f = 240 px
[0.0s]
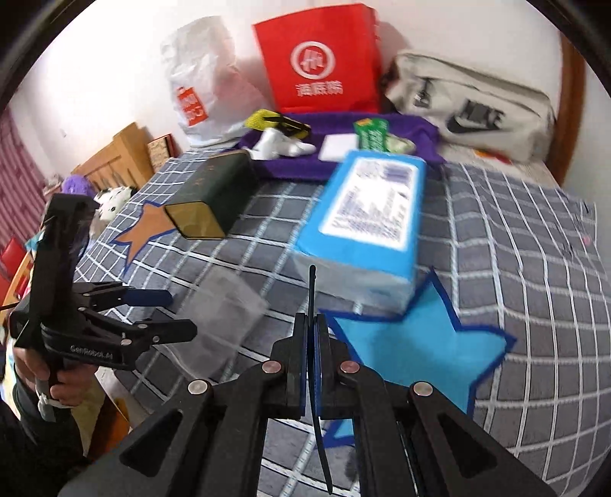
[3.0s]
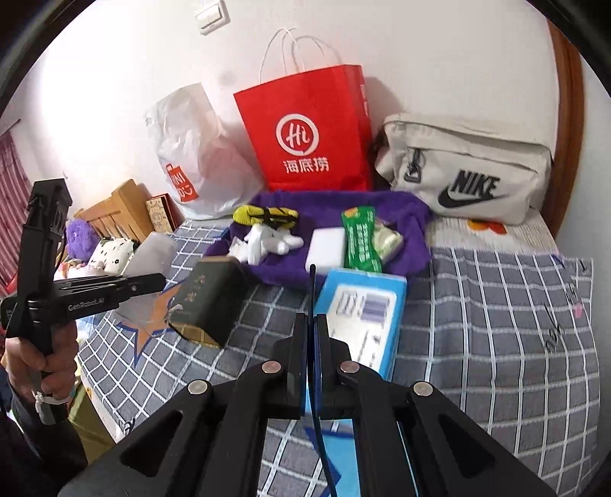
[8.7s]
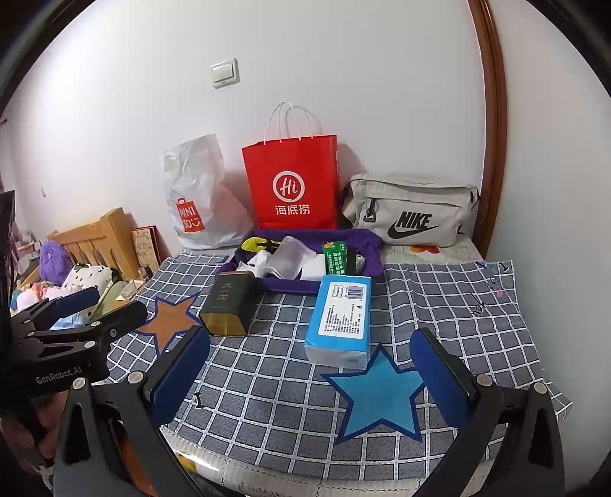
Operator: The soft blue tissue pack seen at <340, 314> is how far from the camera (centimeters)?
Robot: 35.0 cm
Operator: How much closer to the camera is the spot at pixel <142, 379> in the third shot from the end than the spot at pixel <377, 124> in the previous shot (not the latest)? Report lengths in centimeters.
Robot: 25.9 cm
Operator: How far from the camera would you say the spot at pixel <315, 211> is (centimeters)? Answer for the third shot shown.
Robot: 61.0 cm
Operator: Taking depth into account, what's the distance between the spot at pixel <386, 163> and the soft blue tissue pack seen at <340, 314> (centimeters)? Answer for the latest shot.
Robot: 48.9 cm
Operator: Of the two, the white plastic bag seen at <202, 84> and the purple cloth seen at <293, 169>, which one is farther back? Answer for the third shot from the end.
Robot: The white plastic bag
